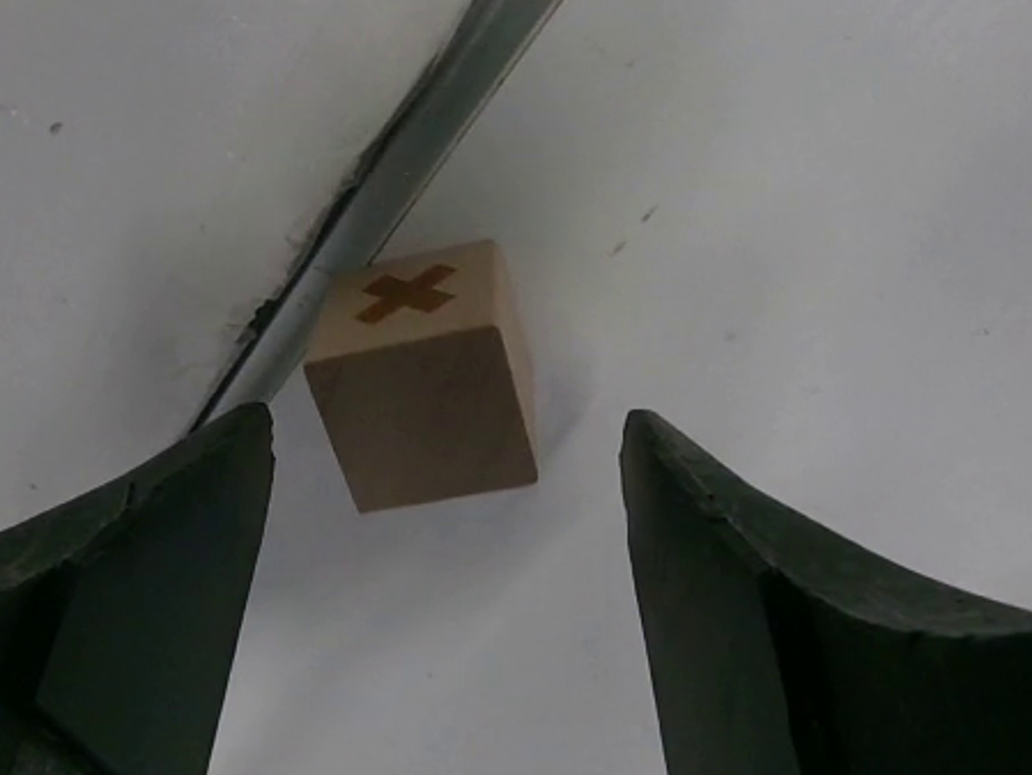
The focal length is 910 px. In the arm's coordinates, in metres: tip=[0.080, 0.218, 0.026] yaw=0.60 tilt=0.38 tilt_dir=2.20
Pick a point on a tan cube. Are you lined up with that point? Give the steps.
Tan cube: at (419, 376)
Spot straight below the gripper: (443, 426)
Error right in the picture ~ -0.002 m
Error up in the picture ~ 0.016 m
Picture right, in the arm's axes = (cos(yaw), sin(yaw)) = (cos(0.60), sin(0.60)) = (0.825, 0.565)
Picture up, in the arm's axes = (-sin(yaw), cos(yaw)) = (-0.565, 0.825)
Move = error right * picture right + error up * picture up = -0.002 * (0.825, 0.565) + 0.016 * (-0.565, 0.825) = (-0.011, 0.012) m
Goal = tip + move = (0.080, 0.218) + (-0.011, 0.012) = (0.069, 0.230) m
Distance to move = sqrt((-0.011)**2 + 0.012**2) = 0.016 m
Lined up (within 0.02 m)? 0.016 < 0.02, so yes
